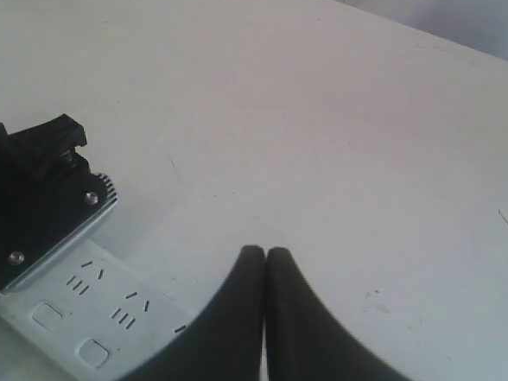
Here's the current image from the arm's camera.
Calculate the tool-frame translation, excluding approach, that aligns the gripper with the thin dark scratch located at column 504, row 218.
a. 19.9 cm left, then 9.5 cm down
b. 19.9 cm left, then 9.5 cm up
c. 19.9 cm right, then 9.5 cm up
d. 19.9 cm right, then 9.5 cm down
d
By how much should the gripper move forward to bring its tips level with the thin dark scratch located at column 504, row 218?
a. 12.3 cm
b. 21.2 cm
b
